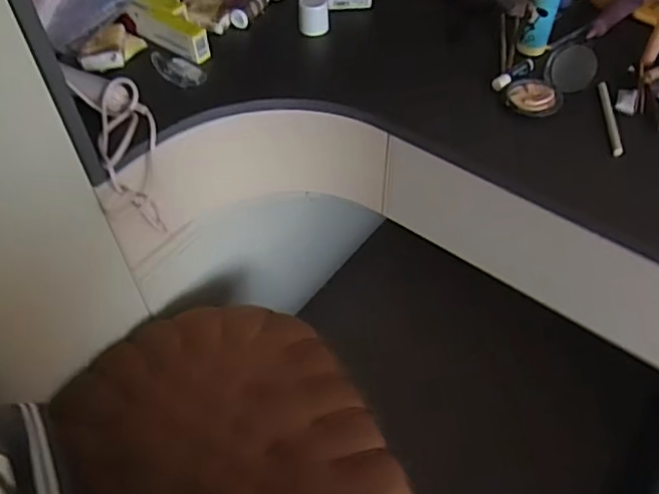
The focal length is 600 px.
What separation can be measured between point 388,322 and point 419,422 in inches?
9.83

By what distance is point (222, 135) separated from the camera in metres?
0.904

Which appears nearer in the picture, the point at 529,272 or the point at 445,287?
the point at 529,272

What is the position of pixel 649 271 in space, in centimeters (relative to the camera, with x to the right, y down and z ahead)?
(36.6, 2.8, 68.9)

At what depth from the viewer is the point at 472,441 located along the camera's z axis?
1.388m

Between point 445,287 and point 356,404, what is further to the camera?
point 445,287

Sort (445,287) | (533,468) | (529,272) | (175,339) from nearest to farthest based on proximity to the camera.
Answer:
(529,272), (175,339), (533,468), (445,287)

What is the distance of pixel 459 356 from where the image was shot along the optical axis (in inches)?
54.73

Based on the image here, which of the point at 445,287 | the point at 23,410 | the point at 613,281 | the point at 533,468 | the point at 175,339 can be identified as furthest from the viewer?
the point at 445,287

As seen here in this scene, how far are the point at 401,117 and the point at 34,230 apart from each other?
538 millimetres

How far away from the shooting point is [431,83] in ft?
3.006

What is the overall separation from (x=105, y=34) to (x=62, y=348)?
42.9 centimetres

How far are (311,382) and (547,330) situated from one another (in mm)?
588

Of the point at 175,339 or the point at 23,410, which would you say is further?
the point at 175,339

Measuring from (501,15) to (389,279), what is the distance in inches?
28.27

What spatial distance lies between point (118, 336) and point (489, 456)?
0.876 m

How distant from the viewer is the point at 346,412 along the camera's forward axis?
33.04 inches

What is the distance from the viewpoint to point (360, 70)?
36.36 inches

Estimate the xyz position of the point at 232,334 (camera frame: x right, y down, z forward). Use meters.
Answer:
(-0.147, 0.133, 0.908)

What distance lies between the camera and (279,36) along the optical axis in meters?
0.919

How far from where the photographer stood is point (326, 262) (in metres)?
1.409

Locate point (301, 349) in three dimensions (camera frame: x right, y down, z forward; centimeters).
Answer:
(-4.1, 15.4, 89.8)

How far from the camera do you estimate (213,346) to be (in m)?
0.894
